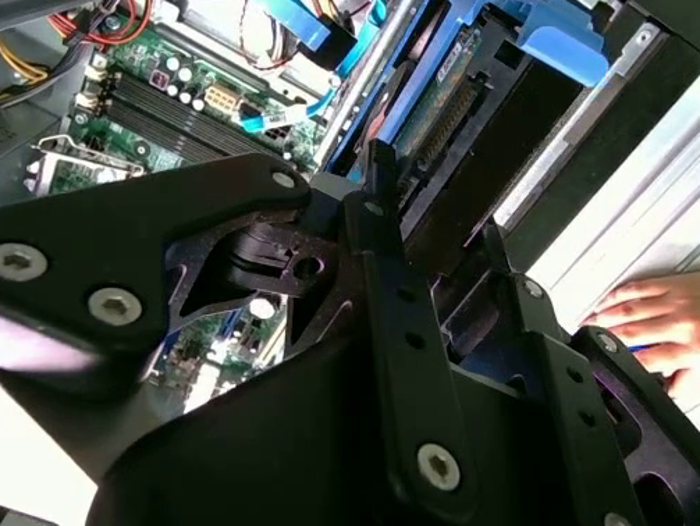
From the camera's viewpoint, the farther of the disk at pixel (x=473, y=71) and point (x=280, y=315) is point (x=280, y=315).
Point (x=681, y=41) lies at roughly 7.2 in from the camera.
The range from the camera to point (x=199, y=432) is 2.6 in.
The picture puts point (x=75, y=95) at a depth of 14.8 in.
From the viewpoint of this photo, point (x=288, y=394) is 2.9 in away.
The distance between the lens and point (x=7, y=212) is 2.9 in.
